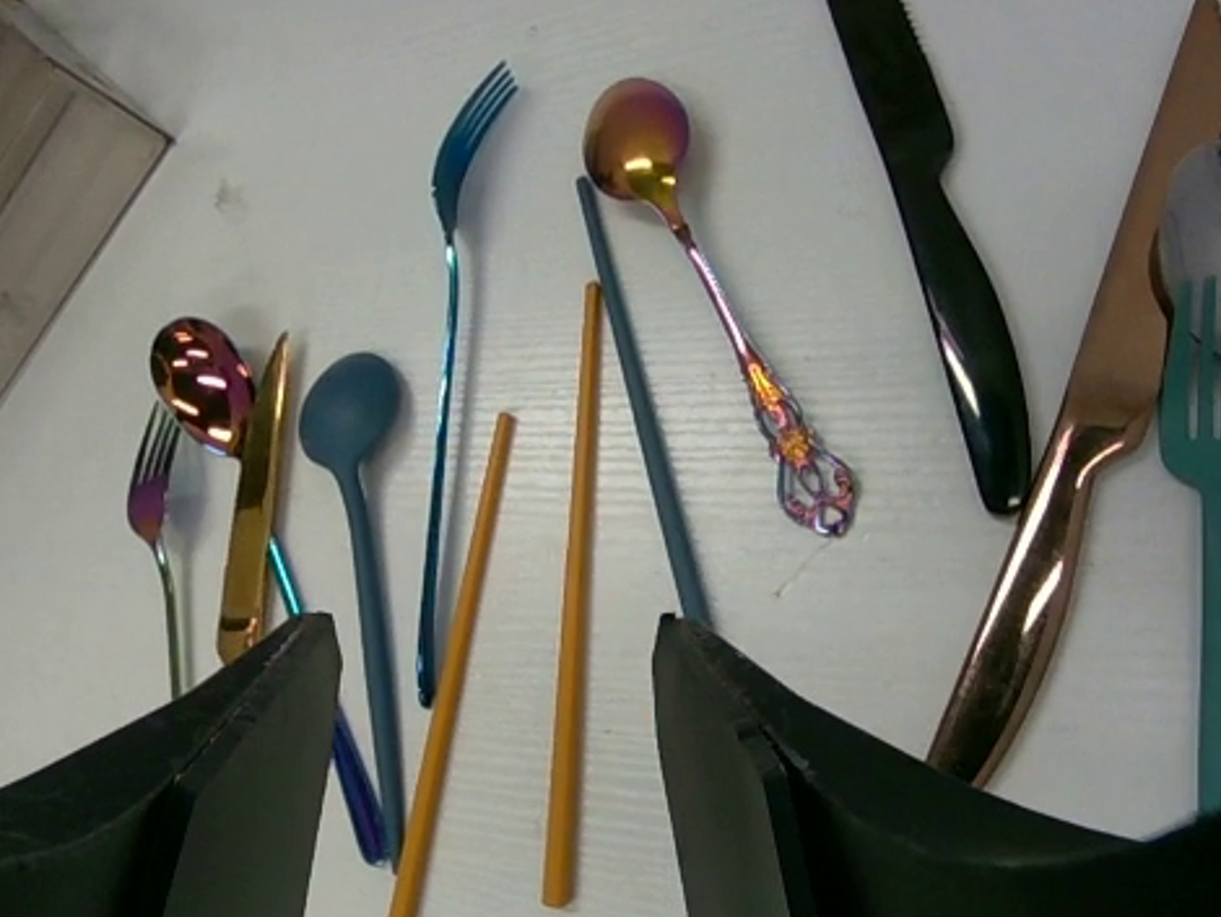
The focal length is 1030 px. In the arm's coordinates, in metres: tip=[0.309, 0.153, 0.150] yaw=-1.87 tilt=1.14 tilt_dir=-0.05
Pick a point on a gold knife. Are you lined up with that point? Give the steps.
Gold knife: pixel (1107, 409)
Spot straight below the gripper: (759, 676)
Offset right in the picture ≈ 0.089 m
Offset up in the picture ≈ 0.061 m
Picture right, in the arm's axes = (cos(yaw), sin(yaw)) = (cos(-1.87), sin(-1.87)) = (-0.295, -0.956)
Picture up, in the arm's axes = (-sin(yaw), cos(yaw)) = (0.956, -0.295)
Move = offset right × picture right + offset up × picture up = 0.089 × (-0.295, -0.956) + 0.061 × (0.956, -0.295) = (0.032, -0.103) m
Target = tip + move = (0.309, 0.153) + (0.032, -0.103) = (0.341, 0.050) m
Distance to move = √(0.032² + (-0.103)²) = 0.108 m
Lined up (within 0.02 m)? 0.108 ≥ 0.02, so no
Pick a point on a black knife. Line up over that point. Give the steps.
Black knife: pixel (894, 81)
Spot straight below the gripper: (759, 676)
Offset right in the picture ≈ 0.050 m
Offset up in the picture ≈ 0.162 m
Picture right, in the arm's axes = (cos(yaw), sin(yaw)) = (cos(-1.87), sin(-1.87)) = (-0.295, -0.956)
Picture up, in the arm's axes = (-sin(yaw), cos(yaw)) = (0.956, -0.295)
Move = offset right × picture right + offset up × picture up = 0.050 × (-0.295, -0.956) + 0.162 × (0.956, -0.295) = (0.140, -0.096) m
Target = tip + move = (0.309, 0.153) + (0.140, -0.096) = (0.449, 0.057) m
Distance to move = √(0.140² + (-0.096)²) = 0.170 m
Lined up before the move (within 0.02 m)? 0.170 ≥ 0.02, so no
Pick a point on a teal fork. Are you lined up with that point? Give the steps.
Teal fork: pixel (1217, 432)
Spot straight below the gripper: (759, 676)
Offset right in the picture ≈ 0.111 m
Offset up in the picture ≈ 0.052 m
Picture right, in the arm's axes = (cos(yaw), sin(yaw)) = (cos(-1.87), sin(-1.87)) = (-0.295, -0.956)
Picture up, in the arm's axes = (-sin(yaw), cos(yaw)) = (0.956, -0.295)
Move = offset right × picture right + offset up × picture up = 0.111 × (-0.295, -0.956) + 0.052 × (0.956, -0.295) = (0.017, -0.121) m
Target = tip + move = (0.309, 0.153) + (0.017, -0.121) = (0.326, 0.032) m
Distance to move = √(0.017² + (-0.121)²) = 0.122 m
Lined up (within 0.02 m)? 0.122 ≥ 0.02, so no
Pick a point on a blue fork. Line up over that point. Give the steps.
Blue fork: pixel (494, 89)
Spot straight below the gripper: (759, 676)
Offset right in the picture ≈ -0.075 m
Offset up in the picture ≈ 0.198 m
Picture right, in the arm's axes = (cos(yaw), sin(yaw)) = (cos(-1.87), sin(-1.87)) = (-0.295, -0.956)
Picture up, in the arm's axes = (-sin(yaw), cos(yaw)) = (0.956, -0.295)
Move = offset right × picture right + offset up × picture up = -0.075 × (-0.295, -0.956) + 0.198 × (0.956, -0.295) = (0.211, 0.013) m
Target = tip + move = (0.309, 0.153) + (0.211, 0.013) = (0.520, 0.166) m
Distance to move = √(0.211² + 0.013²) = 0.211 m
Lined up before the move (within 0.02 m)? 0.211 ≥ 0.02, so no
